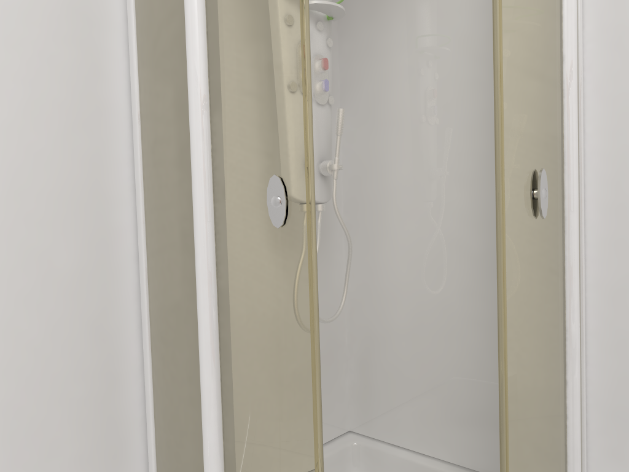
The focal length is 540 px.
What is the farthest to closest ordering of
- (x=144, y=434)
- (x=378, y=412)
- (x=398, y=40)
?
(x=378, y=412) → (x=398, y=40) → (x=144, y=434)

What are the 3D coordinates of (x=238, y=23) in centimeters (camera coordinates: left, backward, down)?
(16, -114, -44)

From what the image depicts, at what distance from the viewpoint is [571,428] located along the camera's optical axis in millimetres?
1320

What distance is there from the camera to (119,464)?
4.71ft

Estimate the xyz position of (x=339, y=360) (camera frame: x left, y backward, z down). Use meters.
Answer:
(-0.09, -2.06, 0.47)

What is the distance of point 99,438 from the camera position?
1.39 meters

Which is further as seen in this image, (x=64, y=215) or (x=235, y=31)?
(x=64, y=215)

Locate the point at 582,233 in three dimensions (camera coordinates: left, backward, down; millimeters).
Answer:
(-719, -1462, -7)

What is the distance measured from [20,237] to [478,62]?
137 centimetres

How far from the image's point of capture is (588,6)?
1475mm

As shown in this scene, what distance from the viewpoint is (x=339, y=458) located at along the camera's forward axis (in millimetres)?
1975

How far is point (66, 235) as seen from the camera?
4.36 feet

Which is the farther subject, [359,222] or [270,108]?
[359,222]

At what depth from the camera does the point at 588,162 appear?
1.50 metres

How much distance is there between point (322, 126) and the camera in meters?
1.69

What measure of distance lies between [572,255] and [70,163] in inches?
48.6

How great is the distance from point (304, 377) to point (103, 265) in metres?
0.62

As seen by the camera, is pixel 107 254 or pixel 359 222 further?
pixel 359 222

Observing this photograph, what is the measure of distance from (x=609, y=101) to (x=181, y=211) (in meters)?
1.15

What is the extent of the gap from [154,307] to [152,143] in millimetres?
413

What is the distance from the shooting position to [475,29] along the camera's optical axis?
1.68 meters

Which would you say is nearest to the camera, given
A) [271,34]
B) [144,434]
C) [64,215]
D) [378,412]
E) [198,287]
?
[271,34]

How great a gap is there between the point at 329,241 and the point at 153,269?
2.60ft
